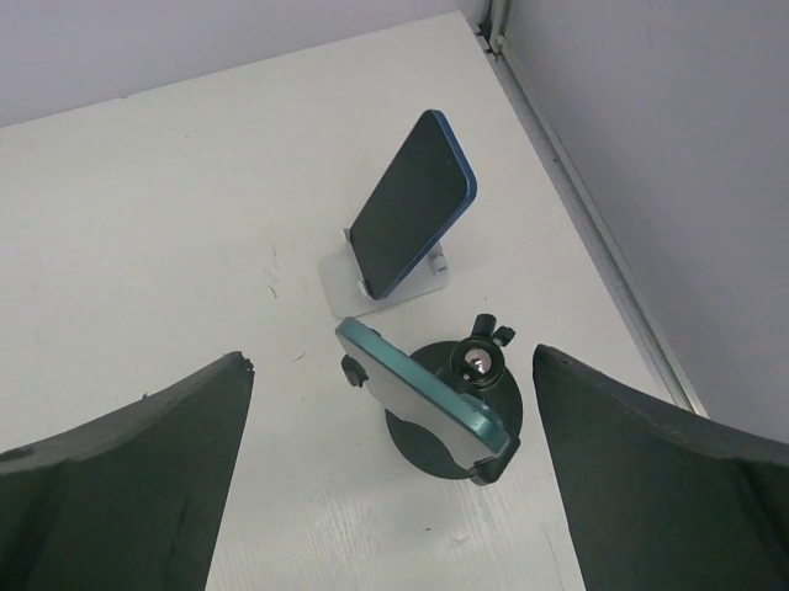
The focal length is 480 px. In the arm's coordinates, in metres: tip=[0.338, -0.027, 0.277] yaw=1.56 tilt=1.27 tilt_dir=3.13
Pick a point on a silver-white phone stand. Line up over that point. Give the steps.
Silver-white phone stand: at (338, 270)
Going straight down, the gripper lands at: (403, 444)
Offset right in the picture ≈ -0.058 m
Offset up in the picture ≈ 0.155 m
Picture right, in the arm's axes = (cos(yaw), sin(yaw)) = (cos(1.56), sin(1.56)) = (0.011, 1.000)
Picture up, in the arm's axes = (-sin(yaw), cos(yaw)) = (-1.000, 0.011)
Move = offset right × picture right + offset up × picture up = -0.058 × (0.011, 1.000) + 0.155 × (-1.000, 0.011) = (-0.156, -0.056) m
Target = tip + move = (0.338, -0.027) + (-0.156, -0.056) = (0.182, -0.083) m
Distance to move = √((-0.156)² + (-0.056)²) = 0.166 m
Already lined up (within 0.02 m)? 0.166 ≥ 0.02, so no
